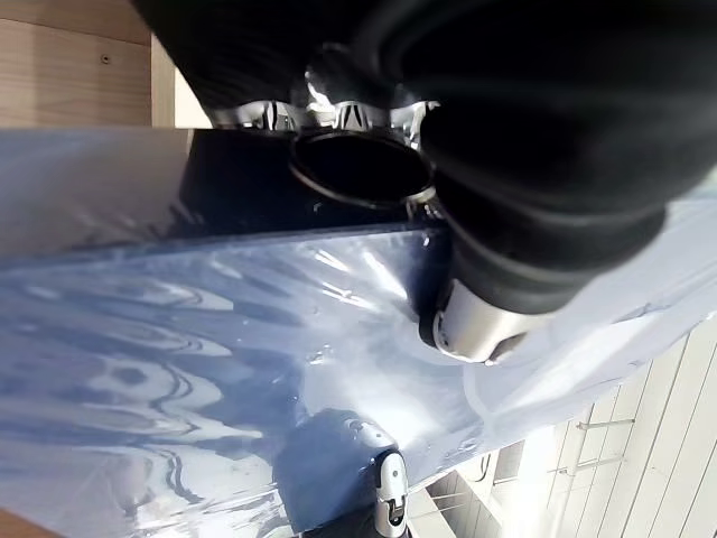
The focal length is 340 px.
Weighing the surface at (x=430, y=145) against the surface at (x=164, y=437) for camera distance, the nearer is the surface at (x=430, y=145).
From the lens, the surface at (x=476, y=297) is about 76 mm away.
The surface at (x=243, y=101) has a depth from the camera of 75 mm.
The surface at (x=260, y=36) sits 58 mm from the camera.
